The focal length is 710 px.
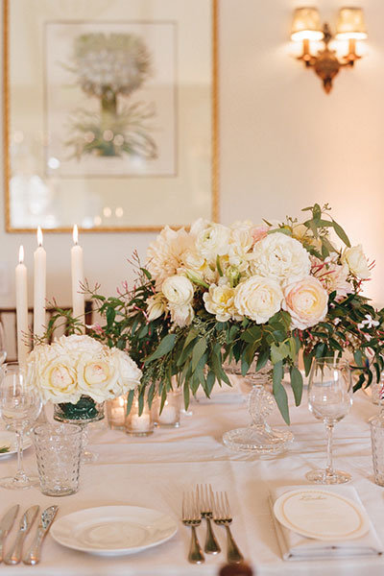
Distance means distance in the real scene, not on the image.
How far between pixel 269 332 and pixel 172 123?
2.29 meters

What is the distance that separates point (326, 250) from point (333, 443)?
0.44 m

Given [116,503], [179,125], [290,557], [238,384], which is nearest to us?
[290,557]

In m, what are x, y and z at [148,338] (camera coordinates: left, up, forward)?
(0.09, -0.11, 1.50)

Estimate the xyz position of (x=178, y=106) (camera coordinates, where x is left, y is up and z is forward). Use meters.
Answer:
(0.07, 0.88, 3.43)

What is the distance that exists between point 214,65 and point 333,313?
228 centimetres

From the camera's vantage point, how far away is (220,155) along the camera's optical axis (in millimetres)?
3471

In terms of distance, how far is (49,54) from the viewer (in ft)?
11.0

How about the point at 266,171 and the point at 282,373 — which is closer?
the point at 282,373

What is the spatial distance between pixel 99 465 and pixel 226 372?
13.2 inches

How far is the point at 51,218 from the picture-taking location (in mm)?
3424

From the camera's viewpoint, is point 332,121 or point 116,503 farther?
point 332,121

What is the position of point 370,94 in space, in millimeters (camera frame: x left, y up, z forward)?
(-884, 960, 3504)

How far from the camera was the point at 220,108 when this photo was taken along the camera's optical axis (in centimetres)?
345

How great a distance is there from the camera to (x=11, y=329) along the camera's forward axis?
3.39 m

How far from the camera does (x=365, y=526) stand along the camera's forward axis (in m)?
1.07

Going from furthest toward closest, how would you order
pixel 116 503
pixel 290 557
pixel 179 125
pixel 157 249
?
pixel 179 125 → pixel 157 249 → pixel 116 503 → pixel 290 557

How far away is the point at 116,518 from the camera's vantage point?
1.13 metres

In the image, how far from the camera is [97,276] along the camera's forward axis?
11.4 feet

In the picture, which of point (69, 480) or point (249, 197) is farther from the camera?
point (249, 197)

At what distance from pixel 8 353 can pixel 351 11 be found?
2.34 meters

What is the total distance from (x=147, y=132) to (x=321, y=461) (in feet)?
7.63

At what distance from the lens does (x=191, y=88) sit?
11.2 feet
